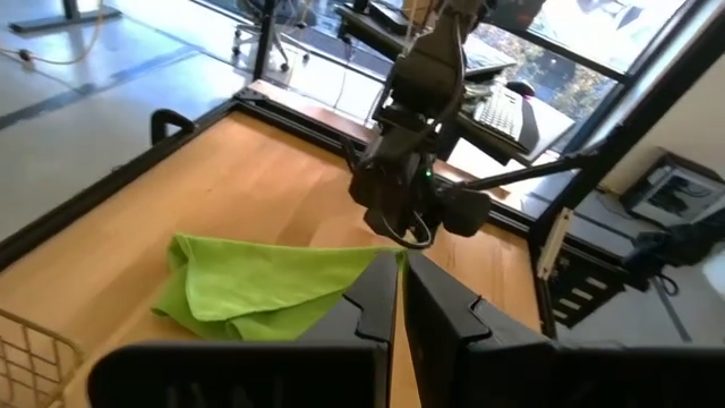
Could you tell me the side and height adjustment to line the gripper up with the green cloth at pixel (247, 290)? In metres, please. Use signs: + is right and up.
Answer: (-0.170, -0.217)
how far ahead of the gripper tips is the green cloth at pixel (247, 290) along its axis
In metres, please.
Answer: 0.327
